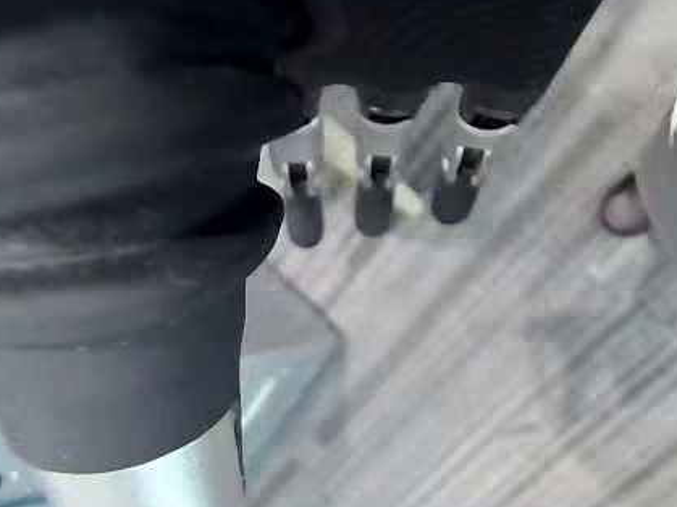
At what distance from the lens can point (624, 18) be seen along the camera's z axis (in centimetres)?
51.4

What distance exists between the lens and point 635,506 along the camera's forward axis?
1.778 ft

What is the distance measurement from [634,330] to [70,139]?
2.022ft

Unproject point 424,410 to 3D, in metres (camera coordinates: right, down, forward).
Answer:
(0.119, 0.218, 0.657)

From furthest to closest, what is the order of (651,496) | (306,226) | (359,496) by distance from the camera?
1. (359,496)
2. (651,496)
3. (306,226)

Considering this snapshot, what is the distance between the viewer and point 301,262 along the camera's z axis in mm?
721

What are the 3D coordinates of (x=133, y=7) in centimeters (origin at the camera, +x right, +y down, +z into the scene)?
(-1.7, -2.0, 4.3)

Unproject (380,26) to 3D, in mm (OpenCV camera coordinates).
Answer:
(6, -31, 68)

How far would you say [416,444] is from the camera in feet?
2.182

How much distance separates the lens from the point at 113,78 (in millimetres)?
46

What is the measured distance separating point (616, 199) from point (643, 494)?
13.87 inches

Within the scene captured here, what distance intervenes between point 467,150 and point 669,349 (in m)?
0.523

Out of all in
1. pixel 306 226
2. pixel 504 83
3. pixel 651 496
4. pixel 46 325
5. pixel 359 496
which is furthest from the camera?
pixel 359 496

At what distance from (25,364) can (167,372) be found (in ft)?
0.055

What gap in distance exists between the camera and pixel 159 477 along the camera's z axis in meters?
0.073

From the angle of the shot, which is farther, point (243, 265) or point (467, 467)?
point (467, 467)

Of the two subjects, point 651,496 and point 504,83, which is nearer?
point 504,83

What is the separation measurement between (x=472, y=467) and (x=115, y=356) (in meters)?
0.663

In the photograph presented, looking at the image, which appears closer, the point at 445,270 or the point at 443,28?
the point at 443,28

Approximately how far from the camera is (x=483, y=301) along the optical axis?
0.610 m

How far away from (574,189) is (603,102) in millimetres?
98

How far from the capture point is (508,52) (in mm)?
78

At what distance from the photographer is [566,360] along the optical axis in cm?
56.9
